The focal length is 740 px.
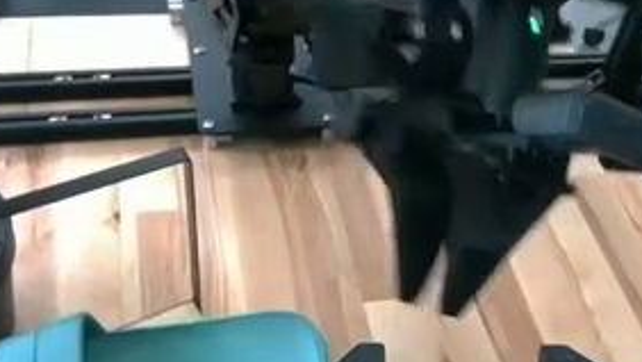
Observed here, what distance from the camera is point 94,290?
0.570m

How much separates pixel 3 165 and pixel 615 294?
1.737ft

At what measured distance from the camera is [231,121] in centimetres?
68.6

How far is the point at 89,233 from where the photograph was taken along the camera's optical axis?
60.9 cm

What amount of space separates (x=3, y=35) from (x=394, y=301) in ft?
1.563

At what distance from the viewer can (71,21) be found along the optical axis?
0.799m

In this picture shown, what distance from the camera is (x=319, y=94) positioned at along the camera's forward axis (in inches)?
28.30

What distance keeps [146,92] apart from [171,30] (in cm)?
10.5

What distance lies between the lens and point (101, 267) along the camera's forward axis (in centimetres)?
58.5

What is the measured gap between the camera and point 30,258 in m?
0.587

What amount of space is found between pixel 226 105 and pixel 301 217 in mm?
134

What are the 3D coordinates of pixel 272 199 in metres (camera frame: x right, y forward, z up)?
(-0.040, 0.649, -0.017)

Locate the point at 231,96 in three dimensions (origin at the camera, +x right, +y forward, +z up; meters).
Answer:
(-0.080, 0.701, 0.075)

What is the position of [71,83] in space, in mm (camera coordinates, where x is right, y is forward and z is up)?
(-224, 713, 87)

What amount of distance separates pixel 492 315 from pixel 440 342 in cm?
5.3

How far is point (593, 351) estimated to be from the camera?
0.555 metres

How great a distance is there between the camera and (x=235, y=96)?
27.58 inches

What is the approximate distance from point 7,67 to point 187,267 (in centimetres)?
29.5
